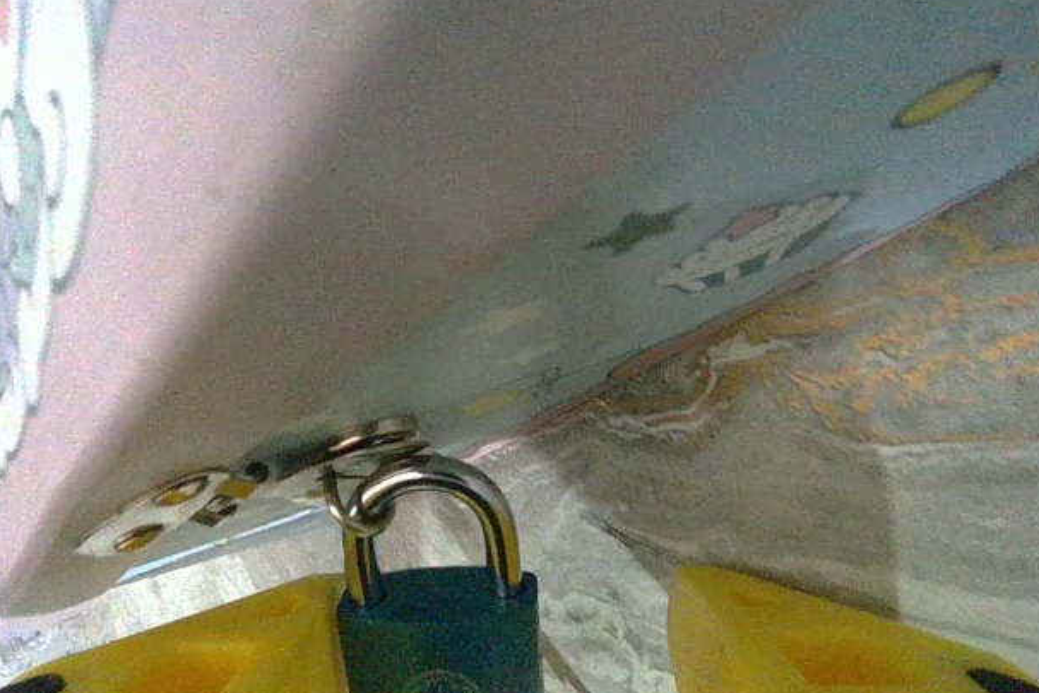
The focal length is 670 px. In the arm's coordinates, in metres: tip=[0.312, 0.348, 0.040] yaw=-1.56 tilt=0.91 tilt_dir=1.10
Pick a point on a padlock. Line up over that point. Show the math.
Padlock: pixel (444, 666)
Going straight down, the gripper lands at: (513, 602)
Offset right in the image ≈ 0.004 m
Offset up in the image ≈ -0.002 m
Image right, in the arm's axes = (cos(yaw), sin(yaw)) = (cos(-1.56), sin(-1.56)) = (0.011, -1.000)
Image up, in the arm's axes = (-sin(yaw), cos(yaw)) = (1.000, 0.011)
Move = offset right · image right + offset up · image up = 0.004 · (0.011, -1.000) + (-0.002) · (1.000, 0.011) = (-0.002, -0.004) m
New position = tip + move = (0.312, 0.348) + (-0.002, -0.004) = (0.310, 0.344) m
Length of the move = √((-0.002)² + (-0.004)²) = 0.004 m
Lined up before the move (within 0.02 m)? 0.004 < 0.02, so yes
